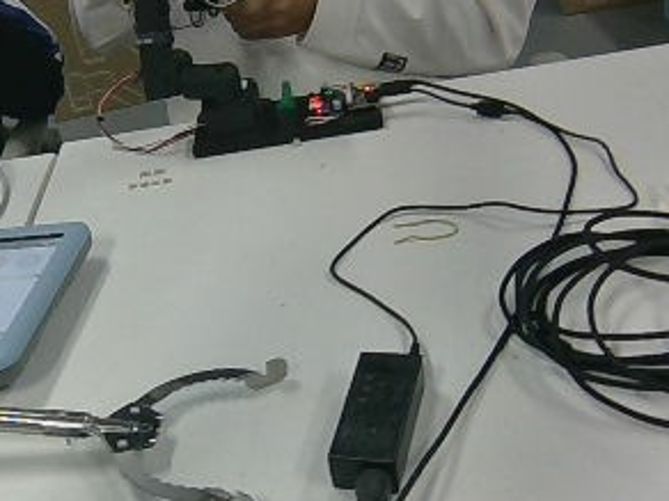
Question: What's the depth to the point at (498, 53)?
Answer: 141.0 centimetres

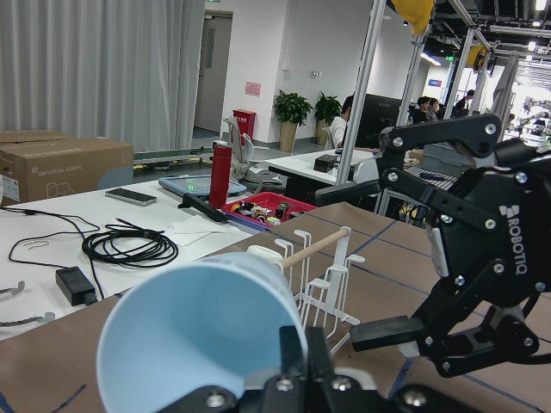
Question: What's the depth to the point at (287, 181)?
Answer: 233.3 centimetres

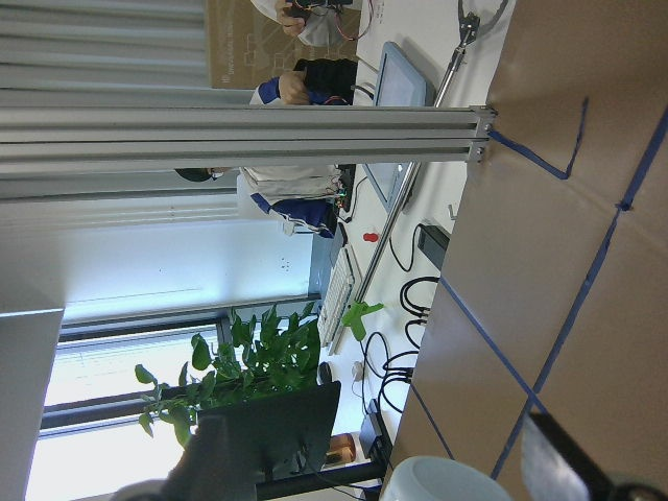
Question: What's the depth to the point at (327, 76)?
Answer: 152.1 centimetres

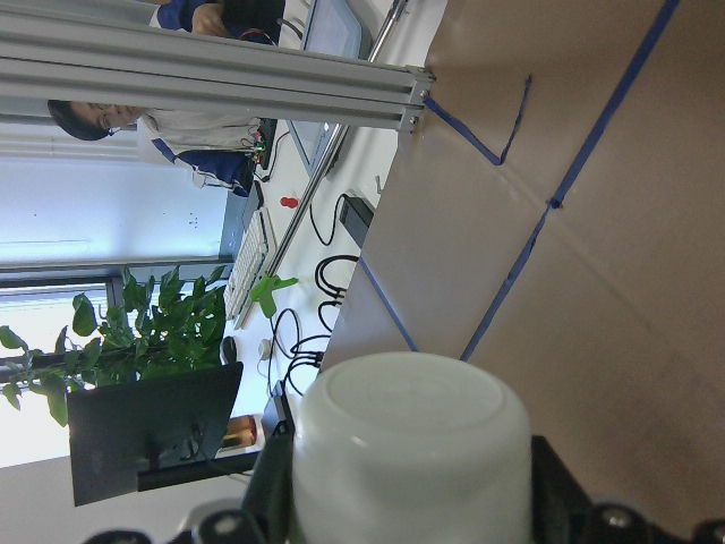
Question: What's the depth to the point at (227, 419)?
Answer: 117.6 centimetres

